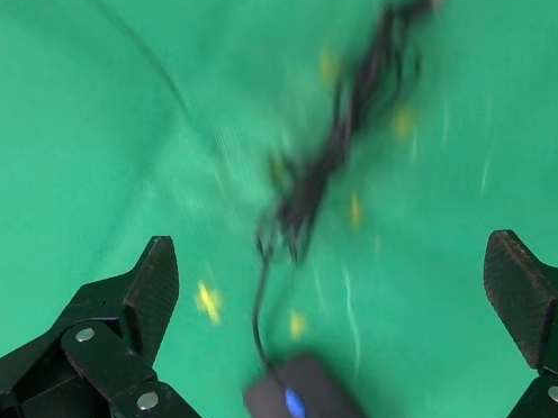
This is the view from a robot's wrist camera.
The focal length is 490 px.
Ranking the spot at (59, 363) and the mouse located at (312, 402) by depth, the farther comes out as the mouse located at (312, 402).
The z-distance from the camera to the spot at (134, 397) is 3.2 in.
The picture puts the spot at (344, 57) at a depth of 10.7 in.
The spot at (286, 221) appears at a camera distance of 11.4 in.
